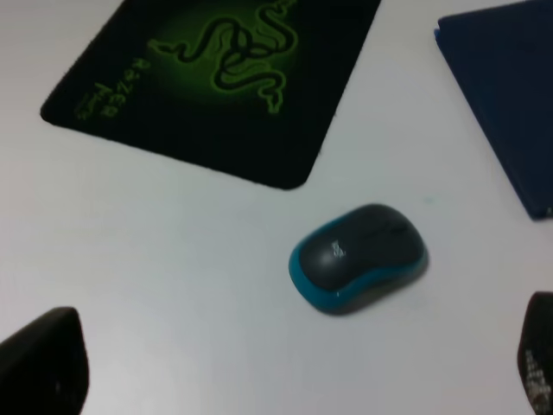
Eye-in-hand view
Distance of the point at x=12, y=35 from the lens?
Approximately 0.519m.
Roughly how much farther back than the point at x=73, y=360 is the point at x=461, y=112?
Approximately 0.344m.
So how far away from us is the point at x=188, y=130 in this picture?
Approximately 0.444m.
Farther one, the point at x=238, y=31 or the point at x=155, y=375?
The point at x=238, y=31.
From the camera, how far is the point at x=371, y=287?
Approximately 0.355m.
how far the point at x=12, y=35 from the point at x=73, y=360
Approximately 0.518m.
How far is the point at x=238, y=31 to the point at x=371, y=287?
Approximately 0.287m.
